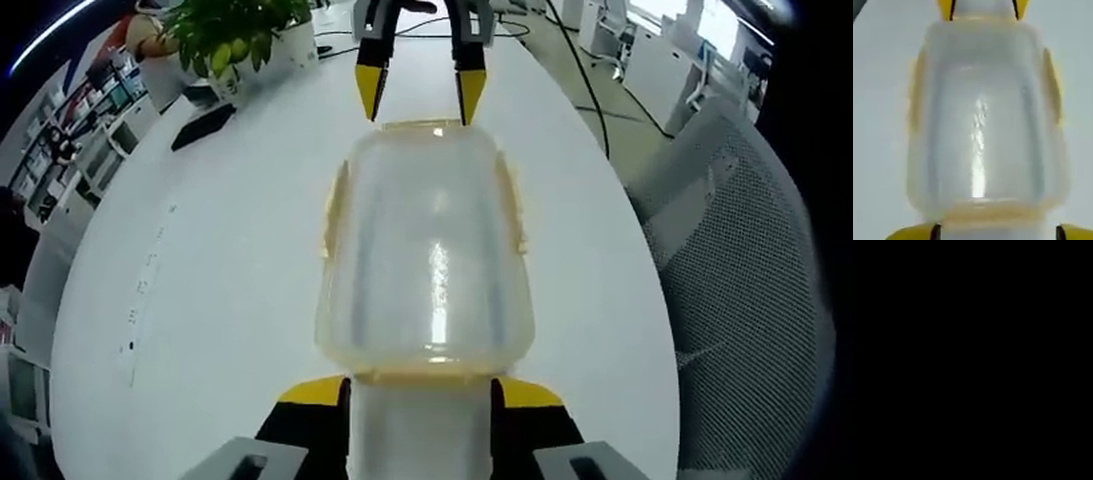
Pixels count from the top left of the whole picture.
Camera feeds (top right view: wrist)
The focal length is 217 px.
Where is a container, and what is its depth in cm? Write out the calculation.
Pixel: (982, 127)
Edges: (908, 123), (1061, 123)
Apparent size = 1061 - 908 = 153 px
Real size ≈ 16.6 cm
Distance from the camera = focal length · real size / apparent size = 217 · 16.6 / 153 = 23.5 cm
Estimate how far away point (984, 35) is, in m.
0.274
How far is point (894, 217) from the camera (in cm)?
18.0
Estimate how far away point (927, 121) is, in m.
0.220
